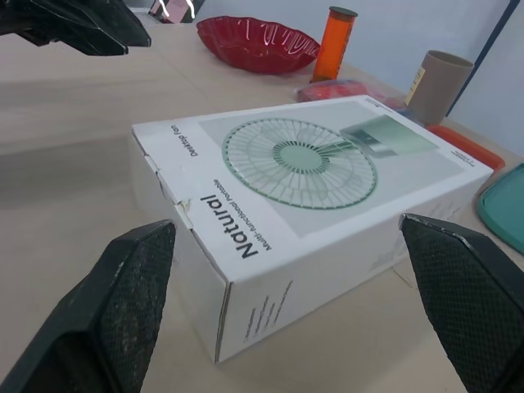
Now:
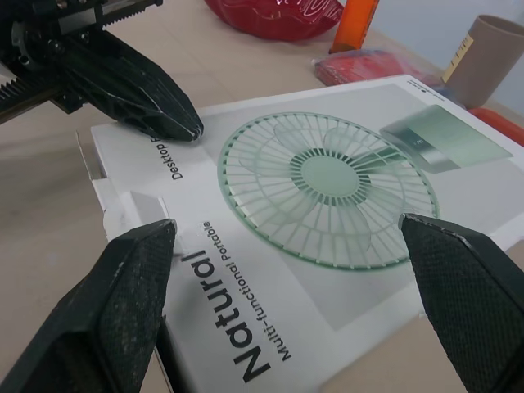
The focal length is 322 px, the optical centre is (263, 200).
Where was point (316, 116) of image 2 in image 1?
[292, 121]
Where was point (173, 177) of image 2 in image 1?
[192, 154]
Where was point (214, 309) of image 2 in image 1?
[223, 224]
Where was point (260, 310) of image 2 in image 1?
[252, 226]
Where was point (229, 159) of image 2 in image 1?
[230, 145]
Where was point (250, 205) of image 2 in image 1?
[244, 171]
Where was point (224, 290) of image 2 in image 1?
[229, 215]
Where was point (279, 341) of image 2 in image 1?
[264, 241]
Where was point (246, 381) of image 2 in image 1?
[243, 257]
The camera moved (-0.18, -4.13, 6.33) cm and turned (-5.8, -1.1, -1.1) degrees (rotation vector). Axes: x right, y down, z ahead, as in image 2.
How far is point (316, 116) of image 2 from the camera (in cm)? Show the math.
In image 1: (292, 121)
Lens distortion: small
Without the rotation = (292, 121) rotated by (5.8, 1.1, 1.1) degrees = (301, 86)
Parallax in y = 86 − 116 = -30 px
Pixels from centre = 86 − 200 = -114 px
Depth = (focal length × move down − pixels from centre × move ahead) ÷ parallax = (322 × (-4.13) − (-114) × 6.33) ÷ (-30) = (-1329.86 − (-721.62)) ÷ (-30) = -608.24 ÷ (-30) = 20.3 cm
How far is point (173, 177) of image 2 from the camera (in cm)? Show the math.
In image 1: (192, 154)
Lens distortion: small
Without the rotation = (192, 154) rotated by (5.8, 1.1, 1.1) degrees = (198, 119)
Parallax in y = 119 − 177 = -58 px
Pixels from centre = 119 − 200 = -81 px
Depth = (focal length × move down − pixels from centre × move ahead) ÷ parallax = (322 × (-4.13) − (-81) × 6.33) ÷ (-58) = (-1329.86 − (-512.73)) ÷ (-58) = -817.13 ÷ (-58) = 14.1 cm
